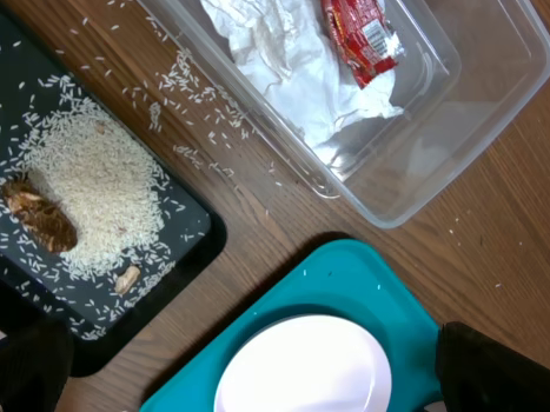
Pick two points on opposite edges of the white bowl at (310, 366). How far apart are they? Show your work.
Physical size ~ 16.6 cm
Opposite edges: (230, 363), (388, 363)
Size in the image = 388 - 230 = 158 px
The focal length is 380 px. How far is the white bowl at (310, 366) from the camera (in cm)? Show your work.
Distance = focal length * physical size / size in the image = 380 * 16.6 / 158 = 39.9 cm
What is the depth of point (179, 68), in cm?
31.8
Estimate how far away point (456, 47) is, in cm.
34.7
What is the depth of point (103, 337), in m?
0.346
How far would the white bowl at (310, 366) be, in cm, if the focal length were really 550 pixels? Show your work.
Distance = focal length * physical size / size in the image = 550 * 16.6 / 158 = 57.8 cm
